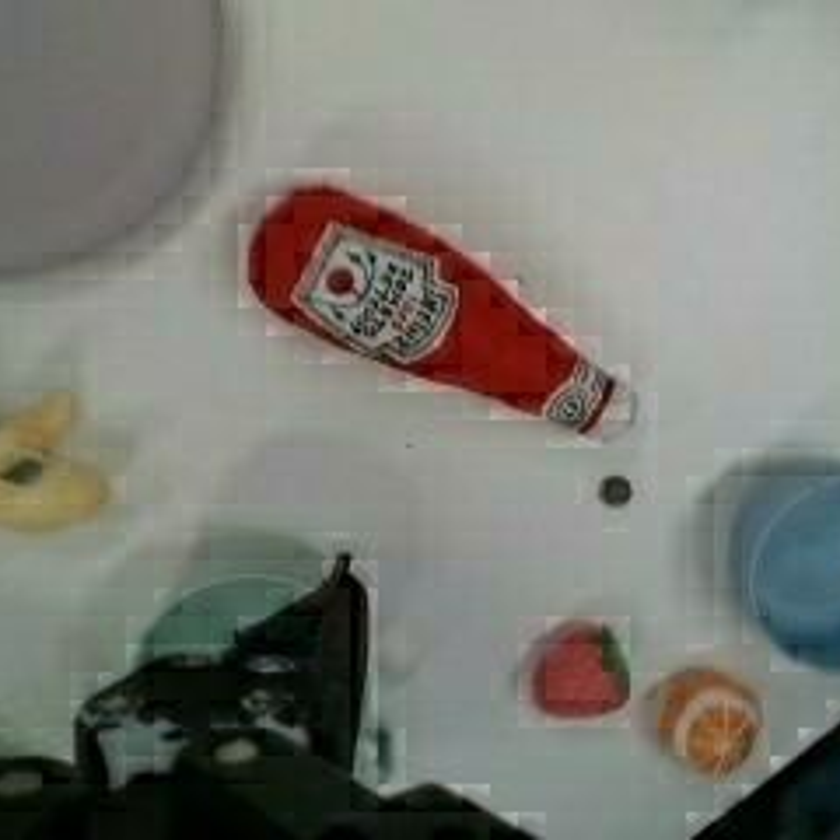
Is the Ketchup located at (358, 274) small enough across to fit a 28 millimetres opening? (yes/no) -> no
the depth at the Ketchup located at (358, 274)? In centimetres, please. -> ~53.7 centimetres
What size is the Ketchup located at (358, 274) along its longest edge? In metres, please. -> ~0.215 metres
